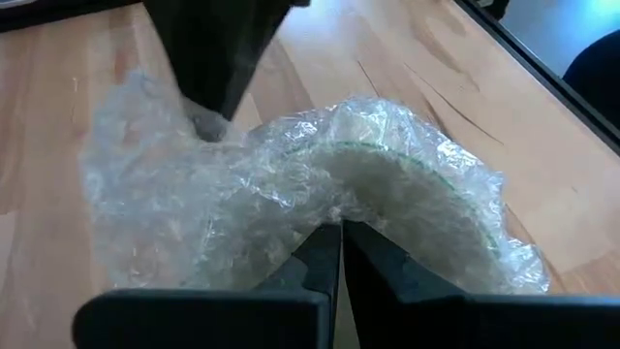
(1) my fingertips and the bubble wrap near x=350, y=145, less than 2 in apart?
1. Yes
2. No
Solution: 1. Yes
